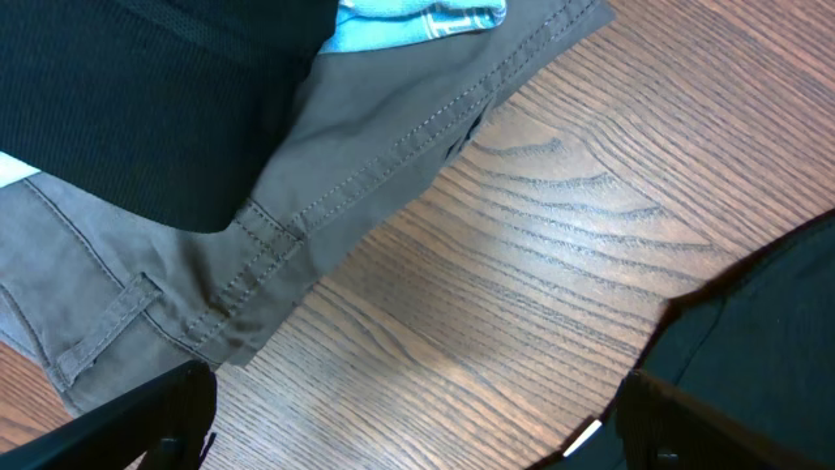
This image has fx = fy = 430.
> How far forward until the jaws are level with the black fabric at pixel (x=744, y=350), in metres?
Around 0.094 m to go.
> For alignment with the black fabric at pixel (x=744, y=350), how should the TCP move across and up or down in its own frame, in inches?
You'd move 6.5 in to the right and 2.9 in down.
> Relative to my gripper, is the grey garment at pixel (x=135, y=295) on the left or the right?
Confirmed: left.
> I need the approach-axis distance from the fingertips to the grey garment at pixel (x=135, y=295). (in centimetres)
5.4 cm along the approach axis.
